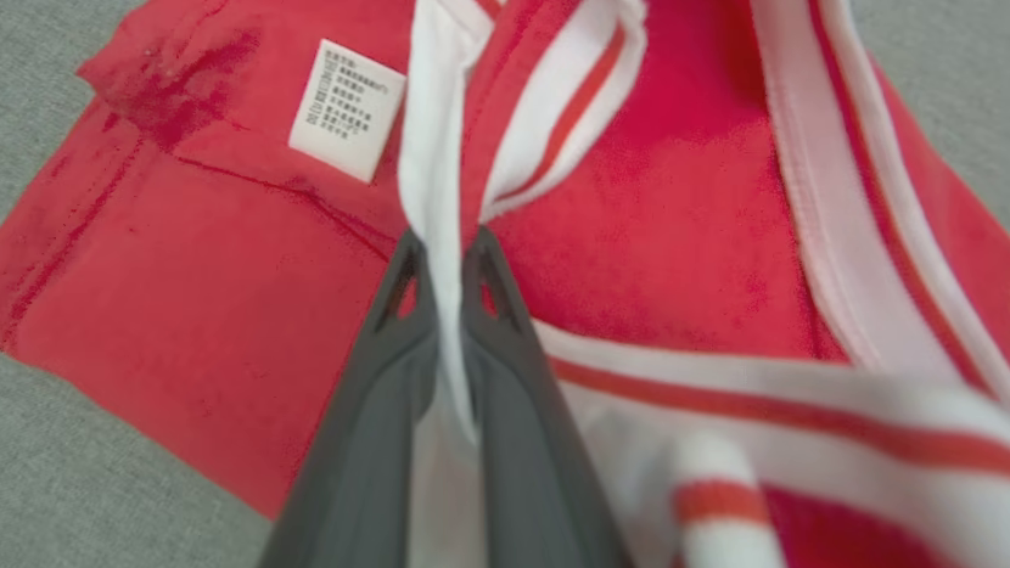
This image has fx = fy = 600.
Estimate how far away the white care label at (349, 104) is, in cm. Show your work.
True span ≈ 3.1 cm
Endpoints: (329, 165), (365, 58)
Apparent span = √((365 − 329)² + (165 − 58)²) = 113 px
Distance from the camera = focal length × true span / apparent span = 600 × 3.1 / 113 = 16.5 cm
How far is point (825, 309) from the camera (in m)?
0.16
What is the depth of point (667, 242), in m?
0.16
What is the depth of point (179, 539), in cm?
15.9
